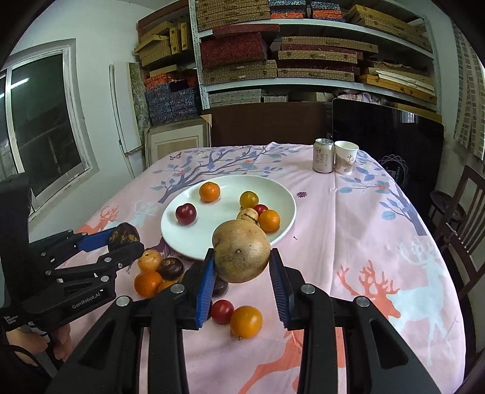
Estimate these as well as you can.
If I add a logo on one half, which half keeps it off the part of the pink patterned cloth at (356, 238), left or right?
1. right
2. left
2
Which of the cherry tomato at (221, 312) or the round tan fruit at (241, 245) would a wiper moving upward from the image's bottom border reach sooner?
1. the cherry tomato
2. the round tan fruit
1
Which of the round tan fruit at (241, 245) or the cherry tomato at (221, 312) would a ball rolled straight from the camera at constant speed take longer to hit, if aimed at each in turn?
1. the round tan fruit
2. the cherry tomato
2
